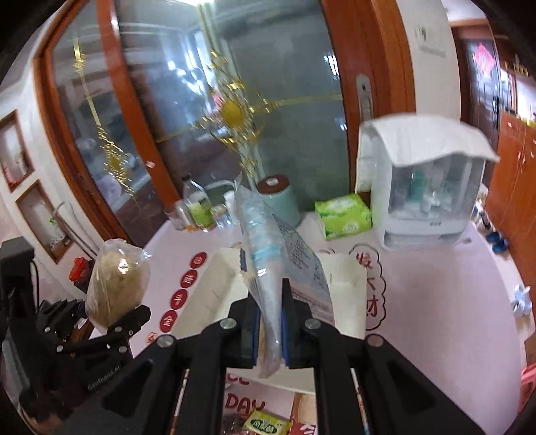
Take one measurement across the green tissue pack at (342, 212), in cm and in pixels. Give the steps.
Real size ≈ 10.2 cm
Endpoints: (339, 197), (348, 236)
Size in the image = √((348 − 339)² + (236 − 197)²) = 40 px
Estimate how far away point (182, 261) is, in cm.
58.2
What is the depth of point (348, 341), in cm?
6.8
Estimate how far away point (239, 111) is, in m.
0.483
